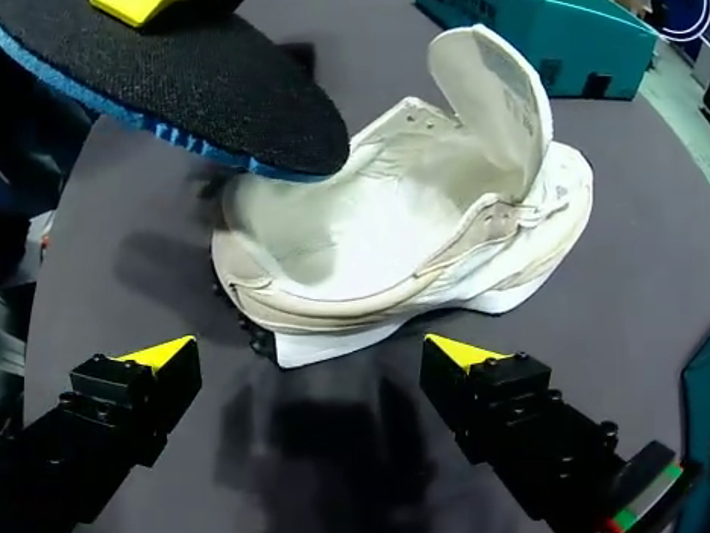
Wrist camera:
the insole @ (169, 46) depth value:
63 mm
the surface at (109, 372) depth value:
62 mm
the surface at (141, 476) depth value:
160 mm
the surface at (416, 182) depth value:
209 mm
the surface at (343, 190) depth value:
179 mm
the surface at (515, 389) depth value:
74 mm
